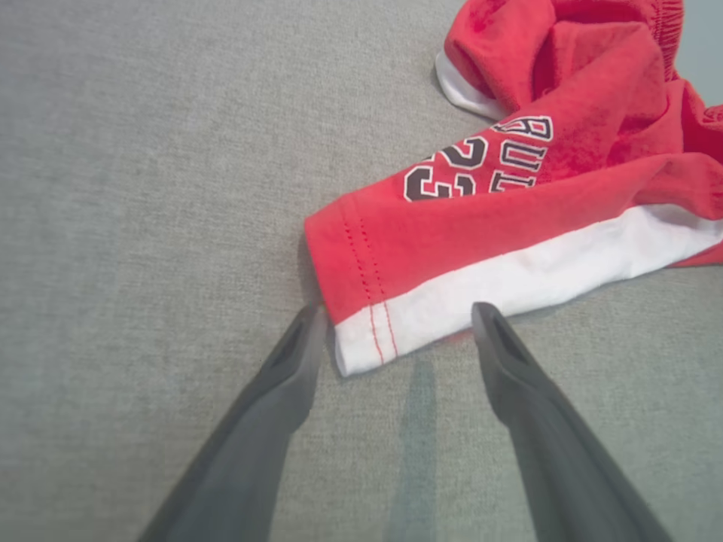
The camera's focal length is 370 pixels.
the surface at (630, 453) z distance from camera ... 6 inches
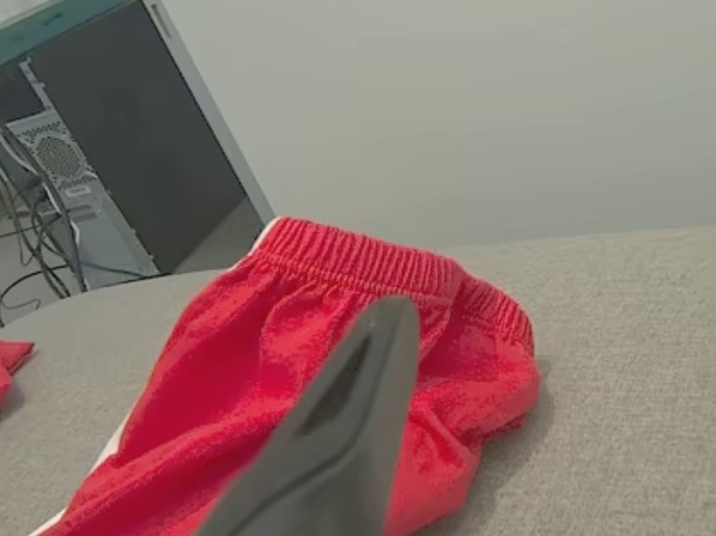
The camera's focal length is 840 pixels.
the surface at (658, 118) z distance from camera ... 26 inches
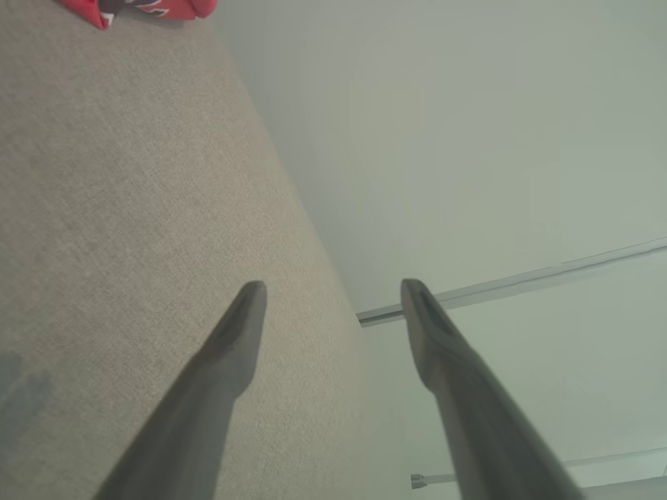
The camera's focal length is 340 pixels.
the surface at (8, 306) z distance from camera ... 5 inches
